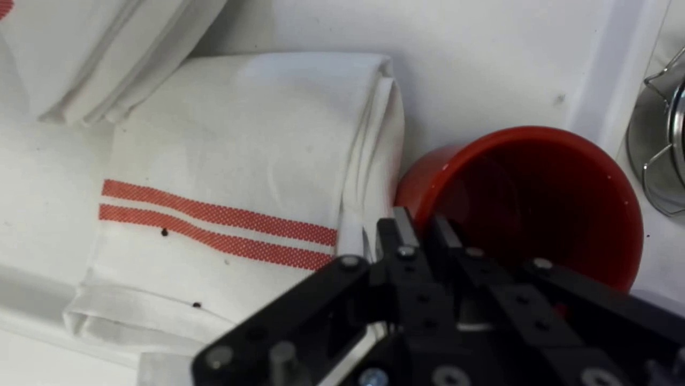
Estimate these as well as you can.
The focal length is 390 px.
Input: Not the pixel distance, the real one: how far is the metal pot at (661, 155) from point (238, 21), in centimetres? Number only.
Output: 23.9
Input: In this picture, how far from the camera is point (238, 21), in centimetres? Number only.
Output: 22.3
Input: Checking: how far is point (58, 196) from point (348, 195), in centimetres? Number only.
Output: 16.9
